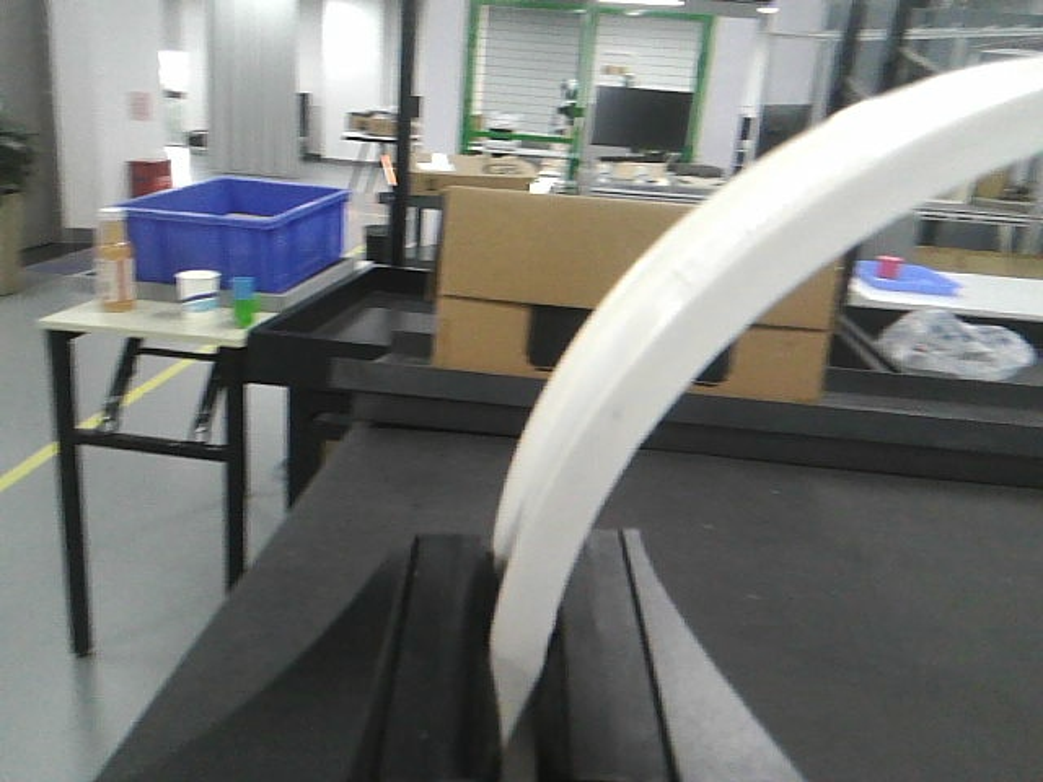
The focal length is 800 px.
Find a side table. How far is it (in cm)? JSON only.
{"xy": [149, 318], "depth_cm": 144.4}
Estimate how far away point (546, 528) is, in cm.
8.1
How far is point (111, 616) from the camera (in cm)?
165.6
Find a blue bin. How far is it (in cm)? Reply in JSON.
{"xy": [237, 228], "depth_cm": 150.3}
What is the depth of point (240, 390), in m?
1.428
